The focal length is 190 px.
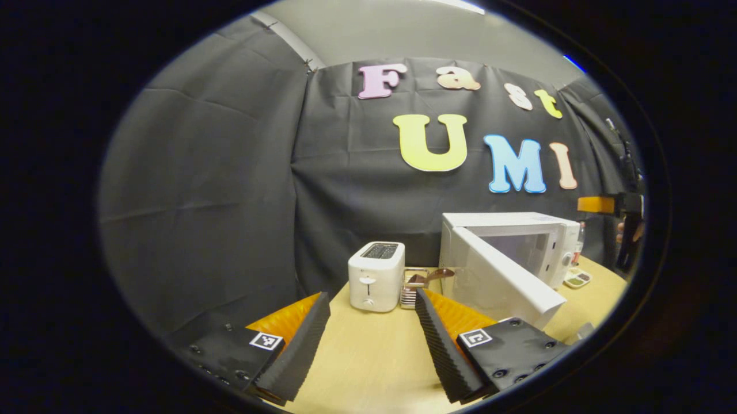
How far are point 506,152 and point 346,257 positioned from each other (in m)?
0.973

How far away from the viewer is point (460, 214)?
65.2cm

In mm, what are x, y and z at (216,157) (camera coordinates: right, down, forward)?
(-511, -201, 433)

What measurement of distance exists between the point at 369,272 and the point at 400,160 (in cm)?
55.0

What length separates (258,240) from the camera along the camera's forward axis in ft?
1.986

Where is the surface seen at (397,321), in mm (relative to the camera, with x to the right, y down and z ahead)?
(72, 321, 387)

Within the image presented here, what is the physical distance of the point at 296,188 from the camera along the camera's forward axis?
83.1 cm

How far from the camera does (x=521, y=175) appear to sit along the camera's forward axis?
0.656 m

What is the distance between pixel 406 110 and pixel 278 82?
69.1 centimetres

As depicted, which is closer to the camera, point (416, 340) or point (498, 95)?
point (416, 340)

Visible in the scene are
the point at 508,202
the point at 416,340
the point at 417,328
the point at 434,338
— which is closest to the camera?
the point at 434,338

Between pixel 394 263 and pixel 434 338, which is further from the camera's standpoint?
pixel 394 263

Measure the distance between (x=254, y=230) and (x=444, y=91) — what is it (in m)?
1.166

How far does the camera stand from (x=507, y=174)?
2.228ft

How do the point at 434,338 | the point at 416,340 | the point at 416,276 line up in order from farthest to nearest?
the point at 416,276 → the point at 416,340 → the point at 434,338

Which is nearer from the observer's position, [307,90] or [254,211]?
[254,211]

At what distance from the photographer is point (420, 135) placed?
73.9cm

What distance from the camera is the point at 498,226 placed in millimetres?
375

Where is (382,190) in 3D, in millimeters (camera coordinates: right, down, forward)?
(58, -96, 770)

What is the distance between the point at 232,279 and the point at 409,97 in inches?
46.71

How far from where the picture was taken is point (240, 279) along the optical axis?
493mm

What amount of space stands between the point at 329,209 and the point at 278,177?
0.282 metres

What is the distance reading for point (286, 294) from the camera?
2.239 ft
